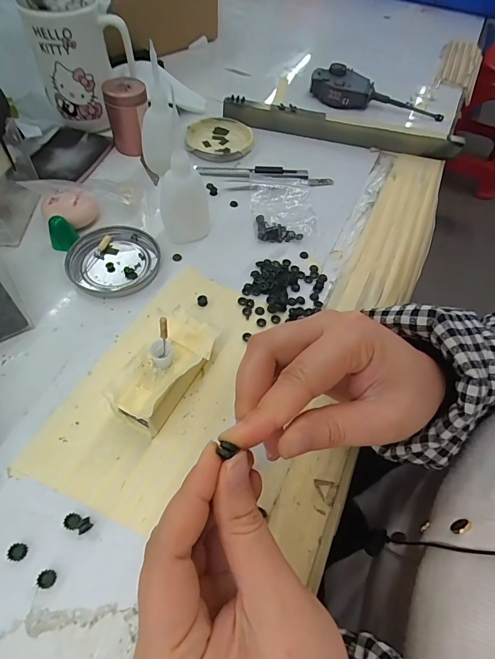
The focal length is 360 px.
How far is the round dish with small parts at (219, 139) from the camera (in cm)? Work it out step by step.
Edge pixels: (185, 139), (253, 139)
True size ≈ 8.3 cm
Apparent size = 253 - 185 = 68 px
Distance from the camera = focal length * true size / apparent size = 360 * 8.3 / 68 = 43.9 cm
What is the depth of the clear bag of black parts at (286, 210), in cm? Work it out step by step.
Edge pixels: (249, 207), (312, 207)
True size ≈ 6.6 cm
Apparent size = 312 - 249 = 63 px
Distance from the camera = focal length * true size / apparent size = 360 * 6.6 / 63 = 37.7 cm
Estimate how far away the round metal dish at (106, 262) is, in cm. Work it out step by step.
Edge pixels: (64, 263), (160, 263)
True size ≈ 8.6 cm
Apparent size = 160 - 64 = 96 px
Distance from the camera = focal length * true size / apparent size = 360 * 8.6 / 96 = 32.2 cm
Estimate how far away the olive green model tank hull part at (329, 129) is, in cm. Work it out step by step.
Edge pixels: (223, 108), (459, 150)
True size ≈ 30.1 cm
Apparent size = sqrt((459 - 223)^2 + (150 - 108)^2) = 240 px
Distance from the camera = focal length * true size / apparent size = 360 * 30.1 / 240 = 45.1 cm
